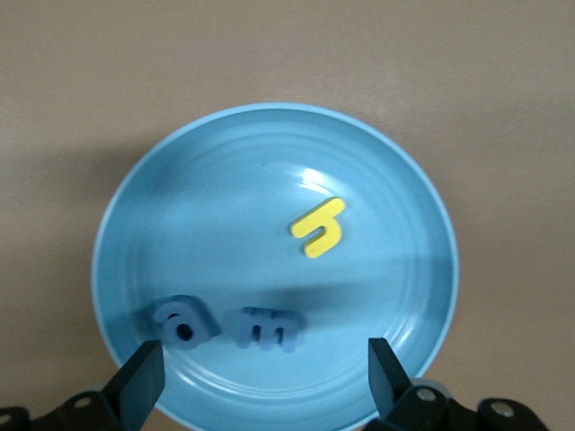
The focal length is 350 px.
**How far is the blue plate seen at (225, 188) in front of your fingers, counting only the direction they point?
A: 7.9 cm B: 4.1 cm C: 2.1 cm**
B

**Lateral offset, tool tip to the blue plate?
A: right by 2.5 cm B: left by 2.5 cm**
B

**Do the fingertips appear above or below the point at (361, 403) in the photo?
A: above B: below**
A

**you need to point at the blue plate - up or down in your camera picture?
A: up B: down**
A

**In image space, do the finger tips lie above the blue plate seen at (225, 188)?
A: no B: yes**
A

